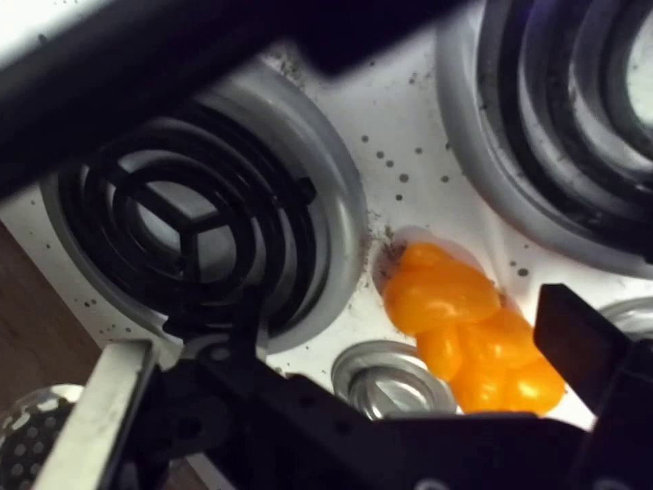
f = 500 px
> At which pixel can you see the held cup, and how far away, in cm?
I can't spot any held cup.
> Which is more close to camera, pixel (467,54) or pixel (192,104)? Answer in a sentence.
Pixel (467,54) sits closer.
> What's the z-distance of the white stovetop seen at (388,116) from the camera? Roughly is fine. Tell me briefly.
16 cm or so.
